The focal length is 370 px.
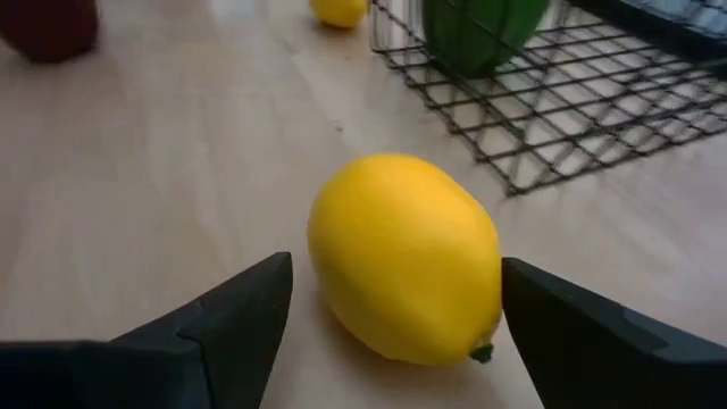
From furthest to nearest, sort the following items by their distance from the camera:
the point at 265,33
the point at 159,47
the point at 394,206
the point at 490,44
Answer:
the point at 265,33
the point at 159,47
the point at 490,44
the point at 394,206

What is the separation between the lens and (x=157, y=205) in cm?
15.8

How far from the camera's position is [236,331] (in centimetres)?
6.9

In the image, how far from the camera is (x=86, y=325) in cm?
12.1

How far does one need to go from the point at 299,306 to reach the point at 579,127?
0.636ft

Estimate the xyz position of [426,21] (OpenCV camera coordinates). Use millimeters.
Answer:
(40, -123, 241)

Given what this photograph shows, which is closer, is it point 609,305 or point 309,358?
point 609,305

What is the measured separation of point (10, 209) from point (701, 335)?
0.27 m

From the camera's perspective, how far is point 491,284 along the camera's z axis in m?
0.10

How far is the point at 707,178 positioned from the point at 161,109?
29.9 cm

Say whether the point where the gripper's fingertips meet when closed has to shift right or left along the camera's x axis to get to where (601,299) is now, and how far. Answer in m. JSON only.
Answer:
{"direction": "right", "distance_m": 0.040}

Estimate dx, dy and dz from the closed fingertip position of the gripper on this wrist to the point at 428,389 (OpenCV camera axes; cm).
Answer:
(0.9, 3.8, 0.4)

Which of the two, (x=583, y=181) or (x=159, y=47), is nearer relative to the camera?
(x=583, y=181)

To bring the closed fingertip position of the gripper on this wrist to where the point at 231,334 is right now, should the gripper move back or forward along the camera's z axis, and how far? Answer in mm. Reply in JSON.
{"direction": "back", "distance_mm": 42}

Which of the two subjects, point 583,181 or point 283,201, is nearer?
point 283,201

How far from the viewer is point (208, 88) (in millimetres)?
225

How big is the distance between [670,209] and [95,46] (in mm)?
363

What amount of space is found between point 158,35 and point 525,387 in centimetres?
31.8

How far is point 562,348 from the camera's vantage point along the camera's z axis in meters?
0.08

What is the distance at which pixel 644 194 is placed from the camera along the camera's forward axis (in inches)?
7.11

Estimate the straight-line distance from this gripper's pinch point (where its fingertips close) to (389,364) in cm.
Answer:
3.3

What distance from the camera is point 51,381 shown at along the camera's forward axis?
35 mm

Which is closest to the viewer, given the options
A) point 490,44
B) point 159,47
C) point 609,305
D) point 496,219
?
point 609,305

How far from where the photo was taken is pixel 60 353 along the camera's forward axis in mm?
34

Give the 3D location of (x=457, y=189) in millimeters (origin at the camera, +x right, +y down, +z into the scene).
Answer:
(27, -5, 109)

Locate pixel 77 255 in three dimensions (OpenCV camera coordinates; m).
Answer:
(-0.110, 0.018, 0.139)

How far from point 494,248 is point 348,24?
0.24 metres
